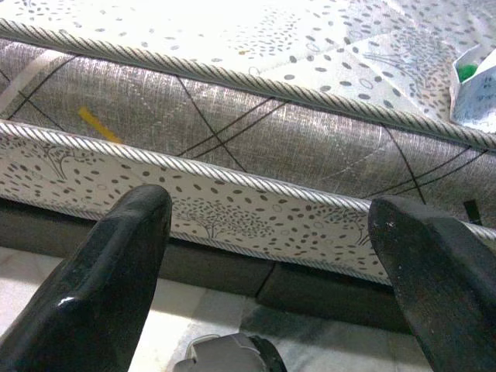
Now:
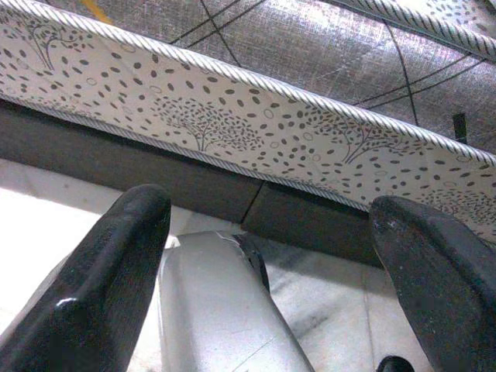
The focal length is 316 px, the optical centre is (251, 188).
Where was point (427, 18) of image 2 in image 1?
[423, 121]
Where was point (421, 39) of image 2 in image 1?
[420, 138]
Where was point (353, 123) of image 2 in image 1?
[362, 213]
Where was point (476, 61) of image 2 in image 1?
[477, 153]
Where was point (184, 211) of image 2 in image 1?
[197, 288]
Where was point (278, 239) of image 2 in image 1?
[295, 311]
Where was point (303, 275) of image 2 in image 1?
[326, 349]
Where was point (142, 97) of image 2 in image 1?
hidden
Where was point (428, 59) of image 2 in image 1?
[431, 155]
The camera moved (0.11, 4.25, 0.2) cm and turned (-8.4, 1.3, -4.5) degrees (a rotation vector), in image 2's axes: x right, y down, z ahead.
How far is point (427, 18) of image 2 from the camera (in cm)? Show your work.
Match in image 1: (423, 121)
Lens distortion: small
Corrected for the turn = (423, 121) rotated by (8.4, -1.3, 4.5) degrees = (427, 86)
Disparity in y = 86 - 18 = 68 px
Pixels from centre = 86 - 188 = -102 px
Depth = (focal length * move down - pixels from centre * move ahead) / disparity = (316 * 4.25 - (-102) * 0.2) / 68 = (1343 - (-20.4)) / 68 = 1363.4 / 68 = 20.1 cm
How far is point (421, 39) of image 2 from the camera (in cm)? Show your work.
Match in image 1: (420, 138)
Lens distortion: small
Corrected for the turn = (420, 138) rotated by (8.4, -1.3, 4.5) degrees = (421, 104)
Disparity in y = 104 - 39 = 65 px
Pixels from centre = 104 - 188 = -84 px
Depth = (focal length * move down - pixels from centre * move ahead) / disparity = (316 * 4.25 - (-84) * 0.2) / 65 = (1343 - (-16.8)) / 65 = 1359.8 / 65 = 20.9 cm
